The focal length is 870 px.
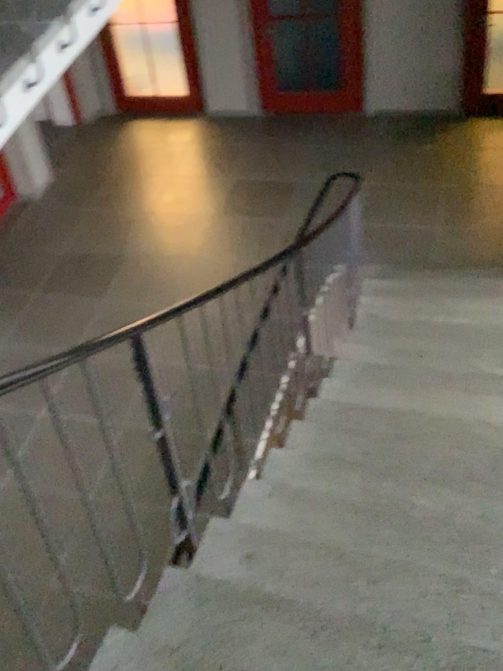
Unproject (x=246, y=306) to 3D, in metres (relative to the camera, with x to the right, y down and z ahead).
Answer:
(-0.02, -0.10, 2.94)

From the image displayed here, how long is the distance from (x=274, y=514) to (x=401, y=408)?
1.25 metres

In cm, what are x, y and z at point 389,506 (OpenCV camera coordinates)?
(47, 58, 305)

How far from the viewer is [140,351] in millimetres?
2149

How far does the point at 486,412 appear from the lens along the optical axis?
4037 millimetres

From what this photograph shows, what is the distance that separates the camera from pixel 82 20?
311 centimetres

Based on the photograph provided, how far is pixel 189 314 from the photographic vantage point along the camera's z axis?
2.43m

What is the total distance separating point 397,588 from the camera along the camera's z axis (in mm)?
2542

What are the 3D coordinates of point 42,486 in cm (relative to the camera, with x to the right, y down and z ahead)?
(-43, 31, 182)

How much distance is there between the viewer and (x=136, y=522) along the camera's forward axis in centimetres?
229

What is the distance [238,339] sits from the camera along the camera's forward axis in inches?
114

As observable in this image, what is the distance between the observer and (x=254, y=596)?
2446 mm

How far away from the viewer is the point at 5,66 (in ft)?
8.86
